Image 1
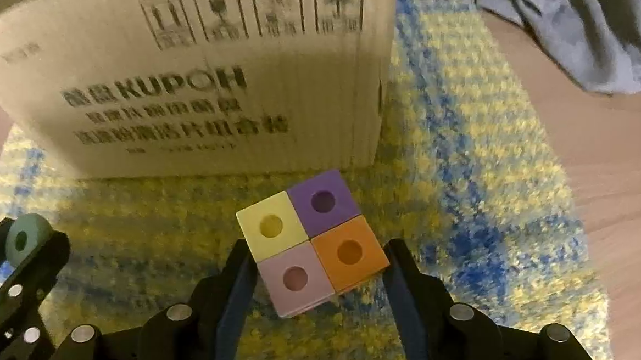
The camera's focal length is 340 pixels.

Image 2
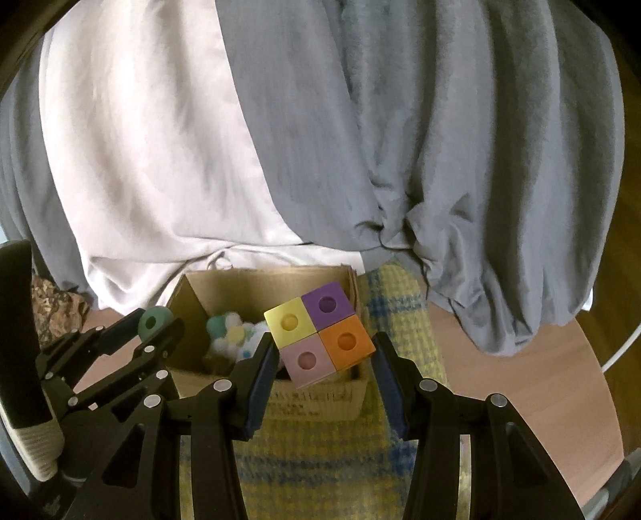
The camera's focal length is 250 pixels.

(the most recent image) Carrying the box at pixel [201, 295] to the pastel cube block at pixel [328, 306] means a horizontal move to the right in the frame.
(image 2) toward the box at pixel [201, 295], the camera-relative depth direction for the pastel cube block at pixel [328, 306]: farther
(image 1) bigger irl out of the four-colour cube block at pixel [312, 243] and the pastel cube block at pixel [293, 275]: the four-colour cube block
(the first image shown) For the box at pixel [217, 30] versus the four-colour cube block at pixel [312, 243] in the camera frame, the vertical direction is up.
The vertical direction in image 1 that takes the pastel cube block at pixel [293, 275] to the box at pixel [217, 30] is up.
